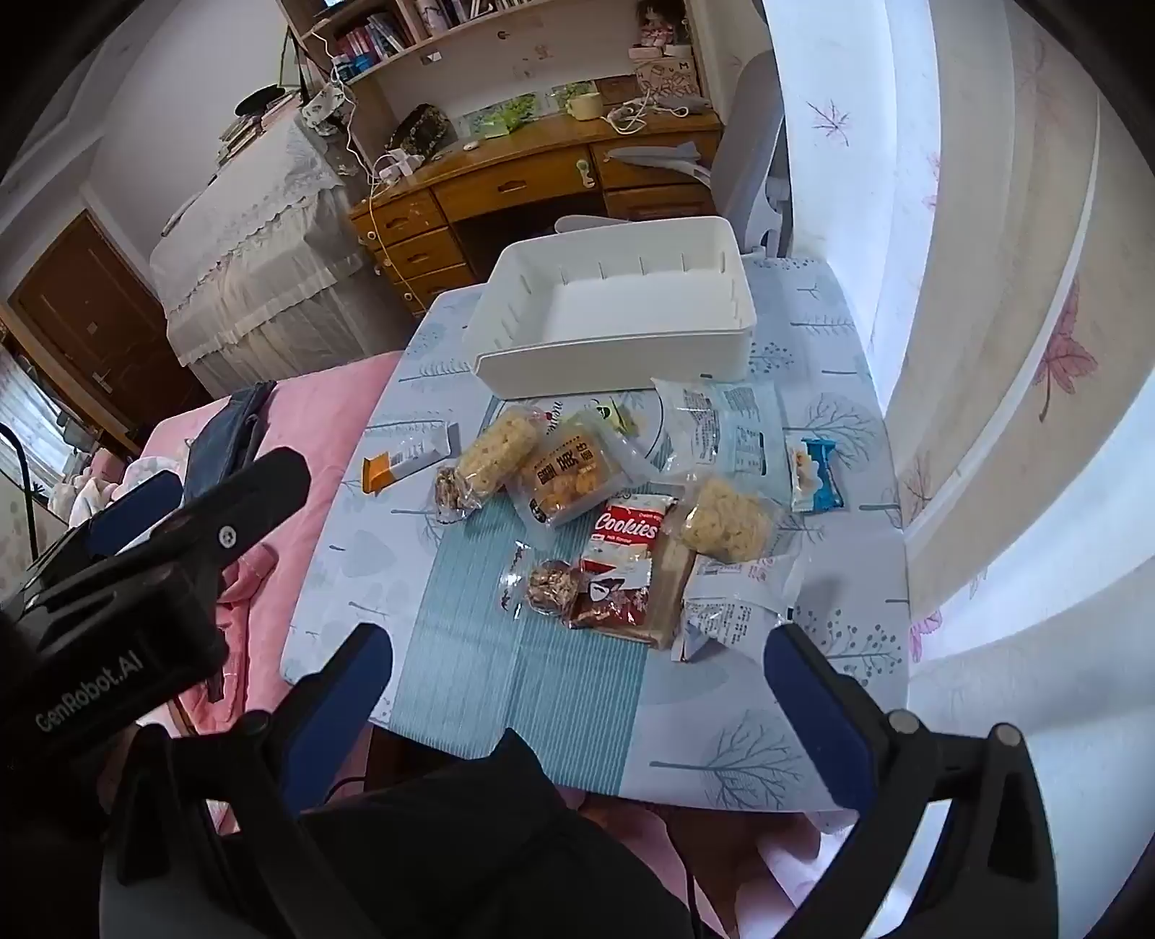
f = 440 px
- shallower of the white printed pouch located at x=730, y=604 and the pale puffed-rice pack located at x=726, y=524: The white printed pouch
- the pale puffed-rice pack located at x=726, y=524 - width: 5.6 centimeters
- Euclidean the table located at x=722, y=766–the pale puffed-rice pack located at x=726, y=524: 19.2 centimeters
